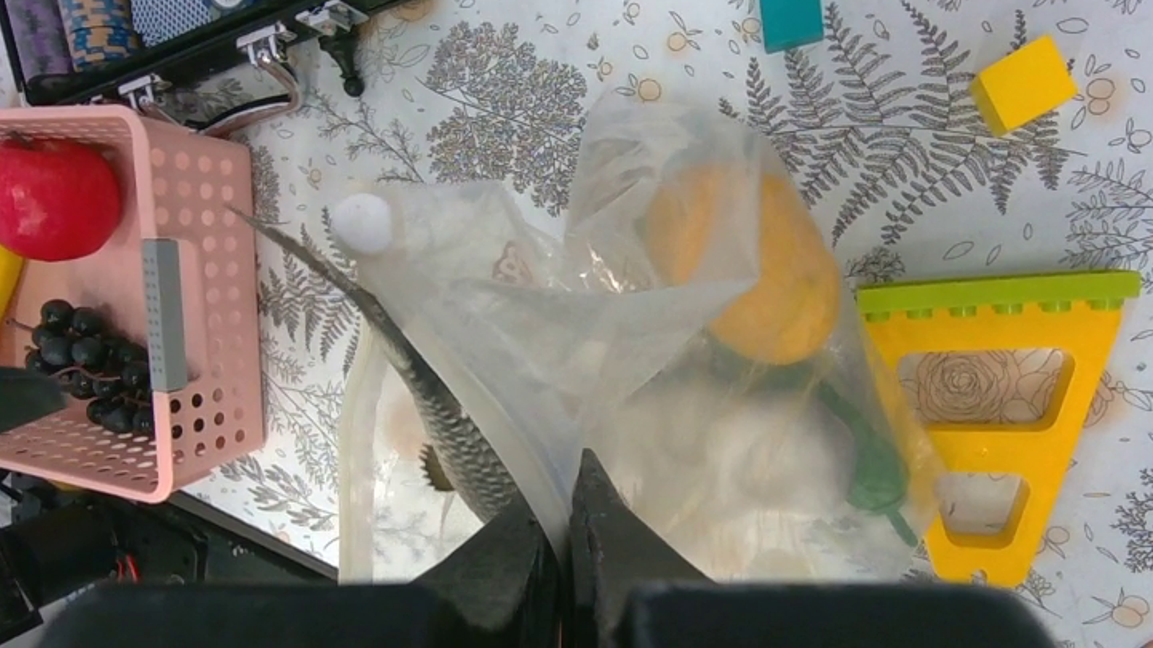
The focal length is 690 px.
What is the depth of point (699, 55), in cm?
31.8
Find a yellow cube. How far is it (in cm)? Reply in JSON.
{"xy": [1025, 85], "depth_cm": 25.5}
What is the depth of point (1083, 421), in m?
0.290
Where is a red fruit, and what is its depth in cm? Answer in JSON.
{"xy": [40, 184], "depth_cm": 40.1}
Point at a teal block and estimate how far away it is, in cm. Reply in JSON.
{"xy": [798, 34], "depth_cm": 29.2}
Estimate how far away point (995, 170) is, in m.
0.285
